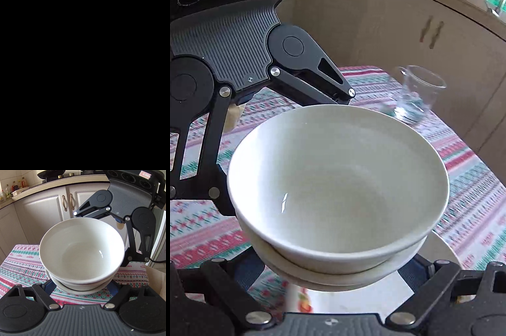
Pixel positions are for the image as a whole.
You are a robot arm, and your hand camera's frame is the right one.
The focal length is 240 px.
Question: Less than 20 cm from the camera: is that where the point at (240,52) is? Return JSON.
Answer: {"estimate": true}

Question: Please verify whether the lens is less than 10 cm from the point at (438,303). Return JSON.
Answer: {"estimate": true}

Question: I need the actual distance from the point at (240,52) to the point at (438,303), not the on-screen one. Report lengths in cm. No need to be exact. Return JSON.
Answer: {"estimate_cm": 16}

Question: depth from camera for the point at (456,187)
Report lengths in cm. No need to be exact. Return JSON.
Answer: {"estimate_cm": 37}

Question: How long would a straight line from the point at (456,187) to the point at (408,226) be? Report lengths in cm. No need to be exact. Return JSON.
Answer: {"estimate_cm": 30}

